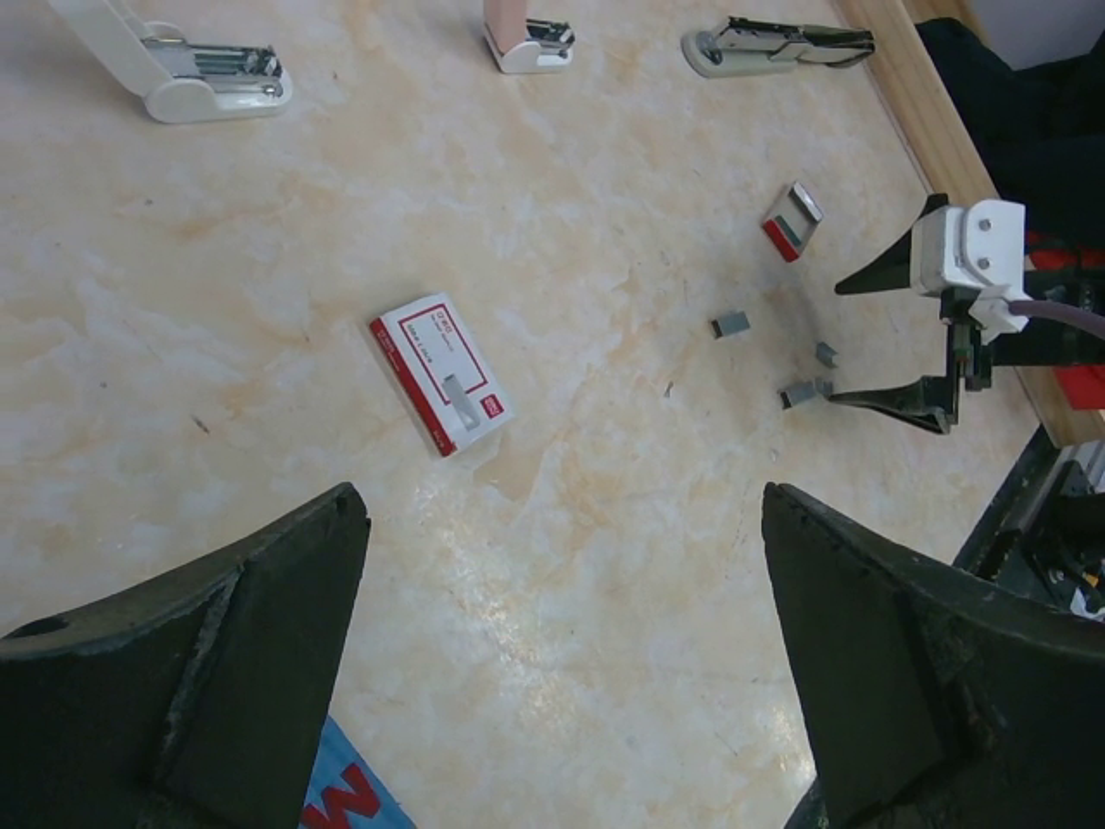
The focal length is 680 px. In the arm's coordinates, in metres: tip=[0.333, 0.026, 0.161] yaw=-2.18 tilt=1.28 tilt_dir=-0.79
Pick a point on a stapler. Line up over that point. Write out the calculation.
Stapler: pixel (185, 82)
Going straight down, the gripper lands at: (376, 576)
Gap right in the picture ≈ -0.103 m
Gap up in the picture ≈ 0.178 m
Picture right, in the arm's axes = (cos(yaw), sin(yaw)) = (cos(-2.18), sin(-2.18)) = (-0.572, -0.820)
Picture up, in the arm's axes = (-sin(yaw), cos(yaw)) = (0.820, -0.572)
Move = gap right × picture right + gap up × picture up = -0.103 × (-0.572, -0.820) + 0.178 × (0.820, -0.572) = (0.205, -0.017) m
Target = tip + move = (0.333, 0.026) + (0.205, -0.017) = (0.538, 0.009) m
Distance to move = √(0.205² + (-0.017)²) = 0.206 m
Lined up before the move (within 0.02 m)? 0.206 ≥ 0.02, so no
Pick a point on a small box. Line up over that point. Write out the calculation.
Small box: pixel (461, 405)
Going straight down, the gripper lands at: (376, 576)
Gap right in the picture ≈ 0.029 m
Gap up in the picture ≈ 0.076 m
Picture right, in the arm's axes = (cos(yaw), sin(yaw)) = (cos(-2.18), sin(-2.18)) = (-0.572, -0.820)
Picture up, in the arm's axes = (-sin(yaw), cos(yaw)) = (0.820, -0.572)
Move = gap right × picture right + gap up × picture up = 0.029 × (-0.572, -0.820) + 0.076 × (0.820, -0.572) = (0.046, -0.067) m
Target = tip + move = (0.333, 0.026) + (0.046, -0.067) = (0.379, -0.041) m
Distance to move = √(0.046² + (-0.067)²) = 0.081 m
Lined up before the move (within 0.02 m)? 0.081 ≥ 0.02, so no
